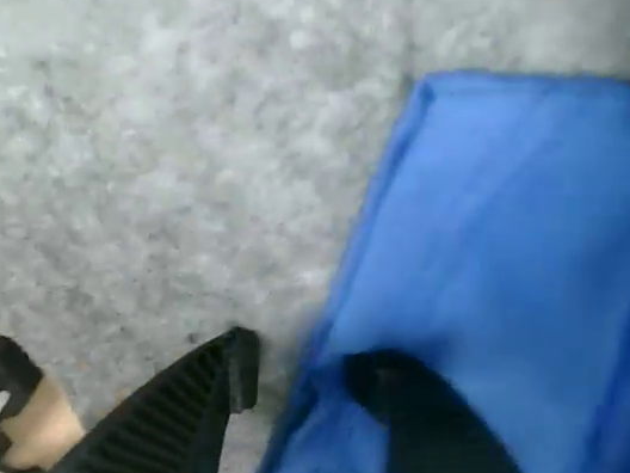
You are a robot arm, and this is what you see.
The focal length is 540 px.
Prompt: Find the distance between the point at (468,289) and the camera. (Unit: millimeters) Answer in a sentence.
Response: The scene depth at the point at (468,289) is 103 mm.

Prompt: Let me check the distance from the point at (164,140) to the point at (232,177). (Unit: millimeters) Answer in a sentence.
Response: A string stretched from the point at (164,140) to the point at (232,177) would measure 13 mm.

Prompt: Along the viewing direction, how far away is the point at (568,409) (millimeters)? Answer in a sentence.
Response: Along the camera's viewing axis, the point at (568,409) is 113 mm out.

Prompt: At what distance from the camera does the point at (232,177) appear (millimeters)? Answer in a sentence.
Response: The z-distance from the camera to the point at (232,177) is 95 mm.

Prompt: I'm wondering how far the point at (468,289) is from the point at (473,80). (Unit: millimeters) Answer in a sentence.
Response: The 3D distance between the point at (473,80) and the point at (468,289) comes to 39 mm.

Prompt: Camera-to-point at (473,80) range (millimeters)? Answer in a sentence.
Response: The range from the camera to the point at (473,80) is 84 mm.

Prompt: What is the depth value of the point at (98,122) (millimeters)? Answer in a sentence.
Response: In camera coordinates, the point at (98,122) has a depth of 92 mm.

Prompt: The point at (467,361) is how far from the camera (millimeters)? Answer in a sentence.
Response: In this image, the depth of the point at (467,361) is roughly 111 mm.

